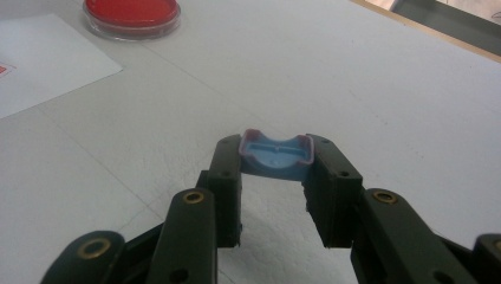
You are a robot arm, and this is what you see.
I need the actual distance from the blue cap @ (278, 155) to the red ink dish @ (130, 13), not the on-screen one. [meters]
0.206
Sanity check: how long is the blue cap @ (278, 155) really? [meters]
0.023
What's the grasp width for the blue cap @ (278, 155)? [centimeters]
1.3
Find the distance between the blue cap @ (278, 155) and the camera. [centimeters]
8.1
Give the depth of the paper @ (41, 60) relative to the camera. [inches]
7.1
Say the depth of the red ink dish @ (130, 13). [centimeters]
21.5
